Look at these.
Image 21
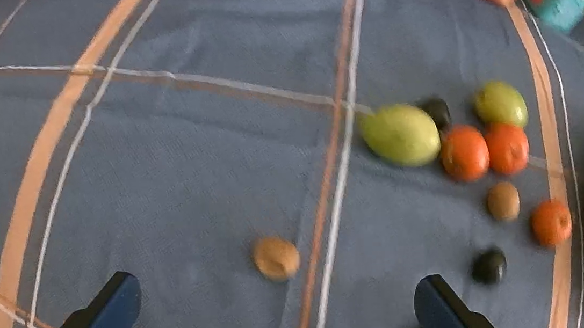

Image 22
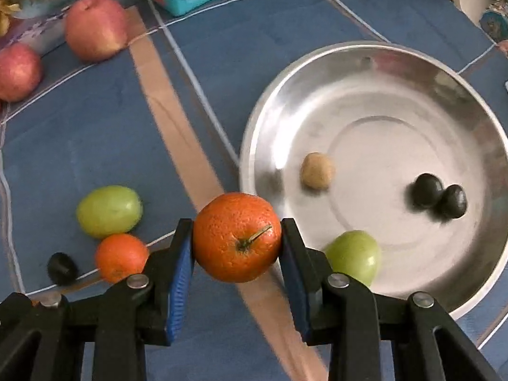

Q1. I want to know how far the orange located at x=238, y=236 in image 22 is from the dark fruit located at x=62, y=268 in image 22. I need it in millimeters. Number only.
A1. 172

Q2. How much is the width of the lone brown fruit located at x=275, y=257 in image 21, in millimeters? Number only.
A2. 28

